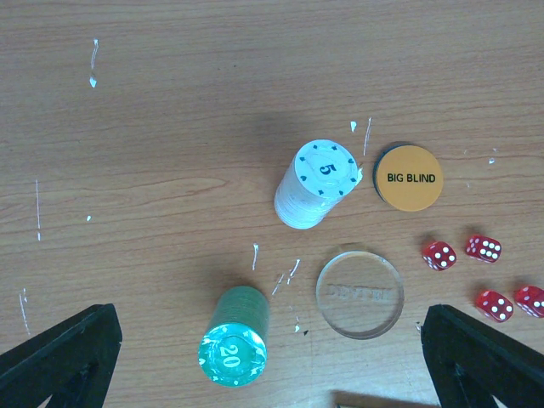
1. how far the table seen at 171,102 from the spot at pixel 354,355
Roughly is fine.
approx. 23 cm
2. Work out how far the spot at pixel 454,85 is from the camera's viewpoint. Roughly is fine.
approx. 25 cm
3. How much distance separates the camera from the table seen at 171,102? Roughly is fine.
approx. 26 cm
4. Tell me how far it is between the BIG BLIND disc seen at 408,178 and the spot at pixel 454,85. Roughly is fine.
approx. 8 cm
